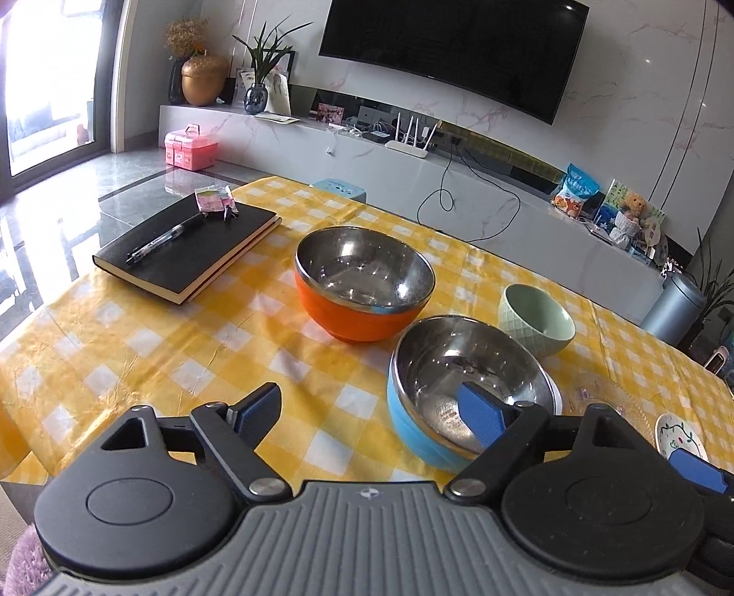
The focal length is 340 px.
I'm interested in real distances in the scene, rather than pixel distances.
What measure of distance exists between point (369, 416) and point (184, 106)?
2.208 m

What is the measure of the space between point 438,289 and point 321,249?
0.174 m

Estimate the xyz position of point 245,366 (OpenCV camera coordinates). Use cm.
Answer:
(-10.2, 5.0, 26.9)

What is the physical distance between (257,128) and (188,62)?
2.365ft

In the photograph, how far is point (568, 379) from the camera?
0.349 meters

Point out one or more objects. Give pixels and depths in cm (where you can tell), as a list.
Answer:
- black notebook [188,248]: 33.4 cm
- blue steel-lined bowl [433,382]: 25.1 cm
- green bowl [537,319]
- pen [165,239]: 32.9 cm
- orange steel-lined bowl [363,284]: 33.0 cm
- painted white plate [679,440]

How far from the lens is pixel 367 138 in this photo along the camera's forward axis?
1.516 meters

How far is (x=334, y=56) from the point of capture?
1.396 m

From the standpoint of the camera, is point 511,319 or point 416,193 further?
point 416,193

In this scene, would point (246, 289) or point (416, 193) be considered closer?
point (246, 289)

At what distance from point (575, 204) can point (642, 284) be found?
0.545 meters

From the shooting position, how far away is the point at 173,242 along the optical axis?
0.334 m

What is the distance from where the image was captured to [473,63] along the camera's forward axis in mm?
1232

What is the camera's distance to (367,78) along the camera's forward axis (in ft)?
4.928

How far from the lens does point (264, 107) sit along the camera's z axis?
5.294 feet

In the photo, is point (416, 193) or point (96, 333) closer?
point (96, 333)

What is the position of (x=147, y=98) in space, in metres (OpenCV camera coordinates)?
(-1.475, -1.392, 1.624)

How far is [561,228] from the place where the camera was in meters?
1.372
